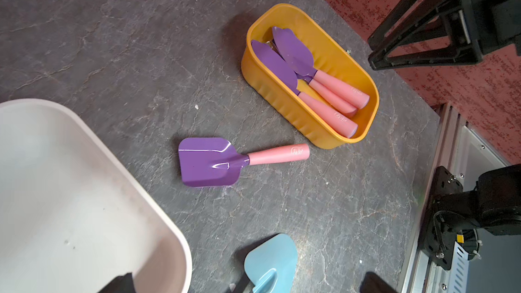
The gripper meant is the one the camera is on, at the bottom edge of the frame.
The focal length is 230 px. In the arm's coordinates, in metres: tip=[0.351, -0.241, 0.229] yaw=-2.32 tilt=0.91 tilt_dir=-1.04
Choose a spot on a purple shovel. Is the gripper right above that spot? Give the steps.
Purple shovel: at (211, 162)
Going straight down, the gripper lands at: (192, 267)
Error right in the picture ≈ 0.025 m
Error up in the picture ≈ 0.124 m
Picture right, in the arm's axes = (cos(yaw), sin(yaw)) = (cos(-2.32), sin(-2.32)) = (-0.681, -0.732)
Picture up, in the arm's axes = (-sin(yaw), cos(yaw)) = (0.732, -0.681)
Move = error right × picture right + error up × picture up = 0.025 × (-0.681, -0.732) + 0.124 × (0.732, -0.681) = (0.074, -0.103) m
Target = tip + move = (0.351, -0.241) + (0.074, -0.103) = (0.425, -0.344) m
Distance to move = √(0.074² + (-0.103)²) = 0.127 m
Lined up (within 0.02 m)? 0.127 ≥ 0.02, so no
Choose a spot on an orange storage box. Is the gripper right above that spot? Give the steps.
Orange storage box: at (283, 16)
Going straight down, the gripper lands at: (192, 267)
Error right in the picture ≈ 0.136 m
Error up in the picture ≈ 0.388 m
Picture right, in the arm's axes = (cos(yaw), sin(yaw)) = (cos(-2.32), sin(-2.32)) = (-0.681, -0.732)
Picture up, in the arm's axes = (-sin(yaw), cos(yaw)) = (0.732, -0.681)
Move = error right × picture right + error up × picture up = 0.136 × (-0.681, -0.732) + 0.388 × (0.732, -0.681) = (0.191, -0.364) m
Target = tip + move = (0.351, -0.241) + (0.191, -0.364) = (0.542, -0.605) m
Distance to move = √(0.191² + (-0.364)²) = 0.411 m
Lined up (within 0.02 m)? 0.411 ≥ 0.02, so no
